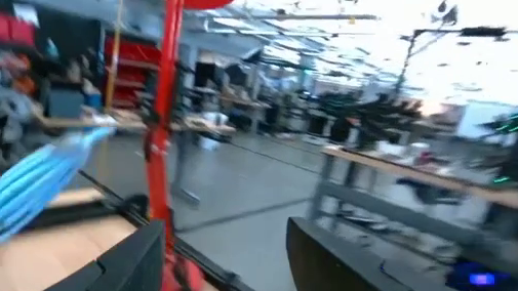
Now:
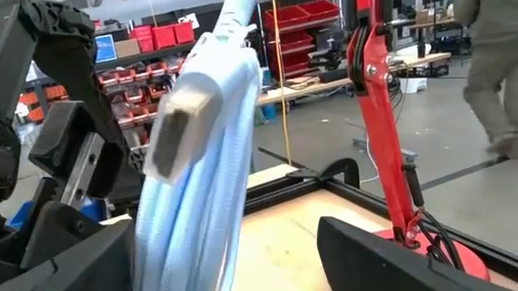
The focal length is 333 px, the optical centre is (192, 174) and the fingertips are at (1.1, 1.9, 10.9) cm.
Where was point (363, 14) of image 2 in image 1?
[156, 116]
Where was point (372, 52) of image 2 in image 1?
[157, 138]
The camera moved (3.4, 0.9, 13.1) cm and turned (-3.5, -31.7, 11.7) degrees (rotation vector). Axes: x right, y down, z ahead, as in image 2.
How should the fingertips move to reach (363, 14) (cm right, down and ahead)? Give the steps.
Same point in image 1: (156, 116)
Lens distortion: small
Without the rotation = (156, 116) rotated by (3.5, 31.7, -11.7) degrees = (335, 77)
Disparity in y = 77 − 14 = 63 px
Pixels from centre = 77 − 174 = -97 px
Depth = (focal length × move down − pixels from centre × move ahead) / disparity = (333 × 0.9 − (-97) × 13.1) / 63 = (299.7 − (-1270.7)) / 63 = 1570.4 / 63 = 24.9 cm
Right of the camera ≈ 13.0 cm
Down from the camera ≈ -12.1 cm
From the fingertips = (right, down, depth) − fingertips = (13.0, -12.1, 24.9) − (1.1, 1.9, 10.9) = (11.9, -14.0, 14.0) cm
Would the fingertips close on that exact spot? no
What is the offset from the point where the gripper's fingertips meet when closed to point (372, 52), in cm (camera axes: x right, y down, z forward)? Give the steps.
Same point in image 1: (157, 138)
Lens distortion: small
Without the rotation = (157, 138) rotated by (3.5, 31.7, -11.7) degrees = (341, 101)
Disparity in y = 101 − 52 = 49 px
Pixels from centre = 101 − 174 = -73 px
Depth = (focal length × move down − pixels from centre × move ahead) / disparity = (333 × 0.9 − (-73) × 13.1) / 49 = (299.7 − (-956.3)) / 49 = 1256 / 49 = 25.6 cm
Right of the camera ≈ 14.0 cm
Down from the camera ≈ -9.5 cm
From the fingertips = (right, down, depth) − fingertips = (14.0, -9.5, 25.6) − (1.1, 1.9, 10.9) = (12.9, -11.4, 14.7) cm
Would the fingertips close on that exact spot? no
